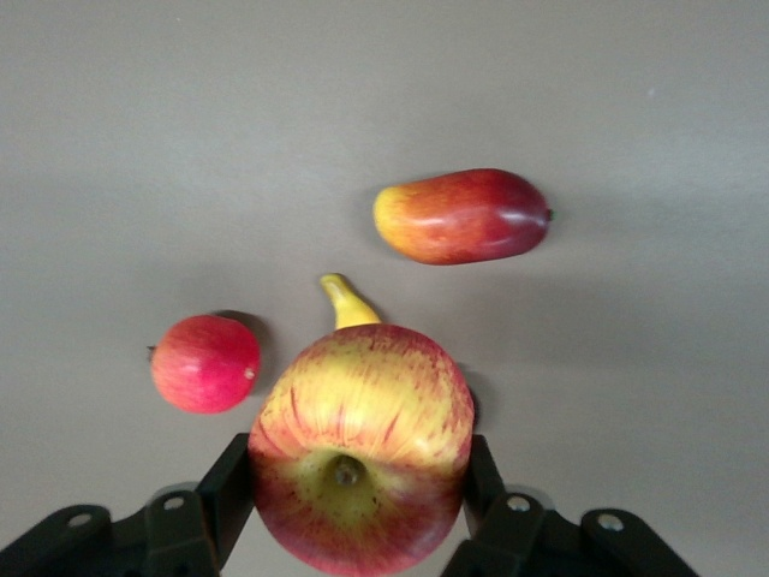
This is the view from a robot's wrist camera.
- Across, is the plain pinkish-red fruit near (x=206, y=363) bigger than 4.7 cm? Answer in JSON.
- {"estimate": true}
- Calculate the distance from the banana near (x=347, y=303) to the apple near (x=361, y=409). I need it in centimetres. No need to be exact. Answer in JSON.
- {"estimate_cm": 24}
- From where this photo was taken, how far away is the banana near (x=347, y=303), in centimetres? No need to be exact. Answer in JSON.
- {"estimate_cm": 36}
